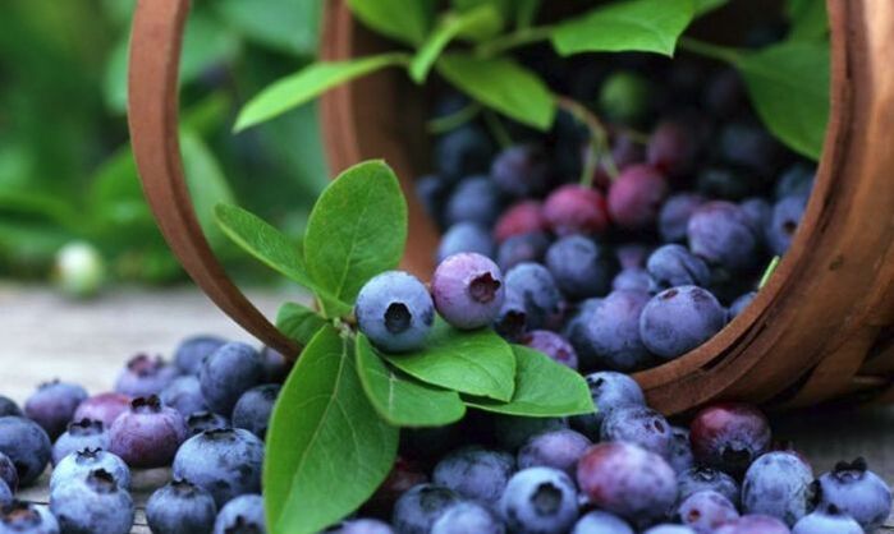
### What distance separates the blueberry at column 627, row 482 from the camera? Give it in centimetres.
about 32.2 centimeters

### What distance separates the ripe blueberry at column 395, row 312 from the camera? Give it in centimetres.
about 34.7 centimeters

### What distance separates the leaf stem at column 594, row 143 from the camera? Give it in centimetres.
about 43.6 centimeters

### What distance separates the green leaf at column 308, row 86 from the camera? Give it in centimetres.
about 42.7 centimeters

### What distance separates the red berry at column 576, row 211 from the camera? Give it in centimetres.
about 41.8 centimeters

### Width of the ripe blueberry at column 395, row 312 greater than 3 centimeters? Yes or no?
no

### How long is it, the green leaf at column 308, row 86? Give it in centimetres.
about 3.7 centimeters

